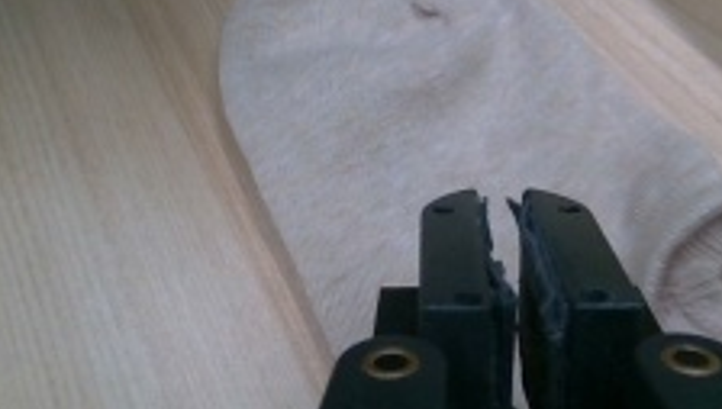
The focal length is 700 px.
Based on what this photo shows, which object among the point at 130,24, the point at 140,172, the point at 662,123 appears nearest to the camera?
the point at 662,123

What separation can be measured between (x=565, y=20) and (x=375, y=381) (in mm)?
135

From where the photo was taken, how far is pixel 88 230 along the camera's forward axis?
6.66 inches

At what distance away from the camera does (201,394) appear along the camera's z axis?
0.145 meters

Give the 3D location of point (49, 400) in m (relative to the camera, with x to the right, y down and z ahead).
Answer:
(-0.063, 0.040, 0.151)

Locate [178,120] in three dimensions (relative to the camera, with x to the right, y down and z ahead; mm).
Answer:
(-44, -21, 179)

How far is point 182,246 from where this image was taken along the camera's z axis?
162 millimetres

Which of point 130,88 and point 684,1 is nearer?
point 684,1

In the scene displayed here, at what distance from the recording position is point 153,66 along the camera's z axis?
18.9cm

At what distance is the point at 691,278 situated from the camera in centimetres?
12.2

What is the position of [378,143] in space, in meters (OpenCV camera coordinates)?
(0.005, -0.014, 0.165)

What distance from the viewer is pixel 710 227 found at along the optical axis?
4.87 inches

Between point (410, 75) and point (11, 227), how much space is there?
0.101m

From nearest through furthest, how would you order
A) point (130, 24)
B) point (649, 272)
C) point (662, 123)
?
point (649, 272), point (662, 123), point (130, 24)

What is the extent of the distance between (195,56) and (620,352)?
149 mm

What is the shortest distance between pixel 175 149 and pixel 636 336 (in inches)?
5.23

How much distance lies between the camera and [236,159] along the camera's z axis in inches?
6.71

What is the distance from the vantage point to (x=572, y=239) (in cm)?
7.7

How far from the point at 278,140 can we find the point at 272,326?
4.6cm

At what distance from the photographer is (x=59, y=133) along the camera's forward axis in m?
0.184

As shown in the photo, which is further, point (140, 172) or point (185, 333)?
point (140, 172)

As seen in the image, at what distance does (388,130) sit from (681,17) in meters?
0.078

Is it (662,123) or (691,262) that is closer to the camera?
(691,262)
